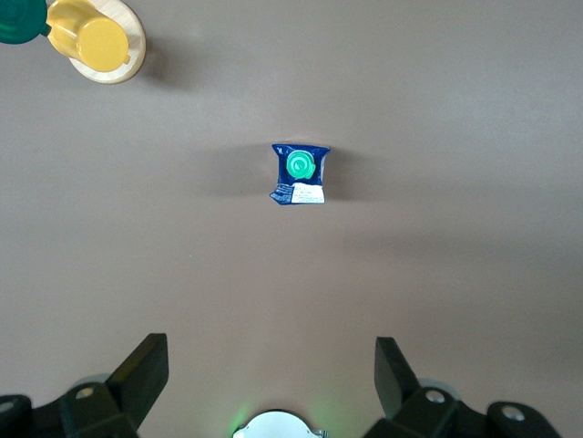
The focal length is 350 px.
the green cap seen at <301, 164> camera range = 0.41 meters
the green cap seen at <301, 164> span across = 0.03 meters
